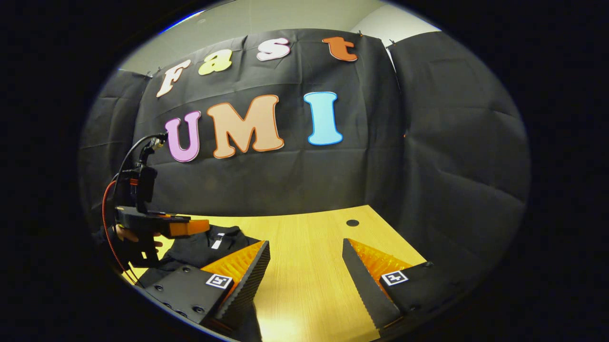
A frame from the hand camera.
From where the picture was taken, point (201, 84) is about 57.1 cm away.
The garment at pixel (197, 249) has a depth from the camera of 46.1 cm.
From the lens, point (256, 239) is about 56.3 cm away.
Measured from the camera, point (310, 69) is 59.0 cm away.
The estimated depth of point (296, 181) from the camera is 78.0 cm.
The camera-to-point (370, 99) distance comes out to 63.1 cm.
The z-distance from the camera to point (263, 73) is 58.9 cm.
